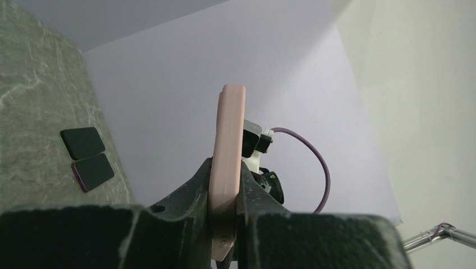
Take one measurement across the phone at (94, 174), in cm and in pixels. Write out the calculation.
True size: about 7.0 cm
Opposite edges: (86, 158), (99, 184)
Apparent size = sqrt((99 - 86)^2 + (184 - 158)^2) = 29 px
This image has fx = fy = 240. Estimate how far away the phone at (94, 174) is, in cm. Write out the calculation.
Distance from the camera = focal length * true size / apparent size = 240 * 7.0 / 29 = 57.9 cm
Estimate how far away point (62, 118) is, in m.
0.542
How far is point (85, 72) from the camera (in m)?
0.749
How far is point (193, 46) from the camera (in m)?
0.830
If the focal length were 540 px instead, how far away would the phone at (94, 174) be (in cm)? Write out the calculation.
Distance from the camera = focal length * true size / apparent size = 540 * 7.0 / 29 = 130.3 cm
